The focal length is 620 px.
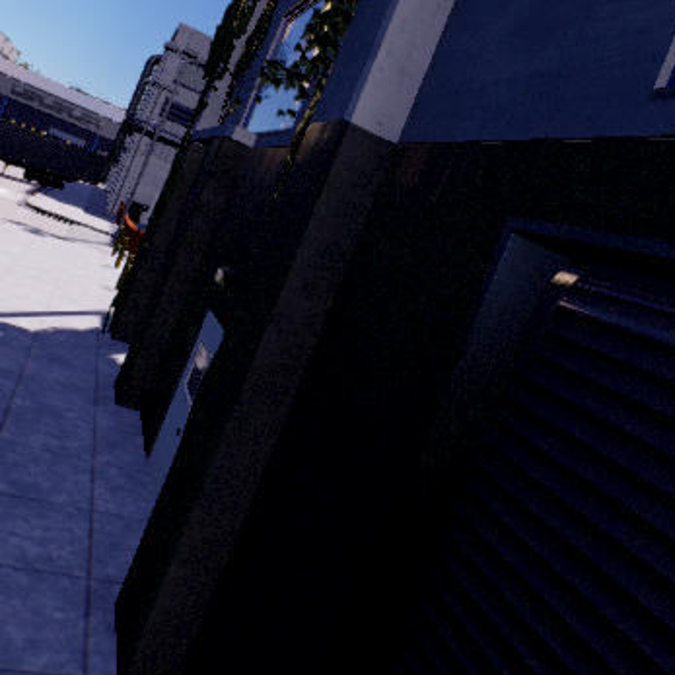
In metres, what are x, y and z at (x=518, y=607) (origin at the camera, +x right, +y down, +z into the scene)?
(0.82, 1.19, 3.05)

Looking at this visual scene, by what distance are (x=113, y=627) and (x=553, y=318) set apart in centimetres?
498

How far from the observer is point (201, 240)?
10583mm

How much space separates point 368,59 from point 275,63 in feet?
3.68

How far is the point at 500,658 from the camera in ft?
10.1

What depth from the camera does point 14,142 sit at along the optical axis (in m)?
40.0

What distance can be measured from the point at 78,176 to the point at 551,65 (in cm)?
4926

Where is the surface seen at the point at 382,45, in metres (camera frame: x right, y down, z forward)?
(0.36, -2.37, 4.74)

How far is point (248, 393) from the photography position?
5.19 metres

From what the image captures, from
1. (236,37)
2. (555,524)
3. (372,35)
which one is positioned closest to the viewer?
(555,524)

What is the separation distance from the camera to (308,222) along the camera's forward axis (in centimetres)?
496

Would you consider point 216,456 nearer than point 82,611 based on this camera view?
Yes

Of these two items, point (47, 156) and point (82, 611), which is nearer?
point (82, 611)

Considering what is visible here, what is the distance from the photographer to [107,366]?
12575 millimetres

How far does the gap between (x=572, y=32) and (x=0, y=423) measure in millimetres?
8465

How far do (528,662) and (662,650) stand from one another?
26.1 inches

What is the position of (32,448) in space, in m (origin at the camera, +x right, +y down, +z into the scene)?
(-4.02, 1.38, 8.39)

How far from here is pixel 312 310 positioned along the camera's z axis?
5.18 metres

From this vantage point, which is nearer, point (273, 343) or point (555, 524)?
point (555, 524)

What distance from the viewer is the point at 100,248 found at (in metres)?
27.5

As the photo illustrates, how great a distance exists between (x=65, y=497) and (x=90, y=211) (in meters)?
37.3

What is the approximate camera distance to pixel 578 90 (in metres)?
3.19

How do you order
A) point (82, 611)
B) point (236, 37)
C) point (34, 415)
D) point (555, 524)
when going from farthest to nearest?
point (236, 37), point (34, 415), point (82, 611), point (555, 524)
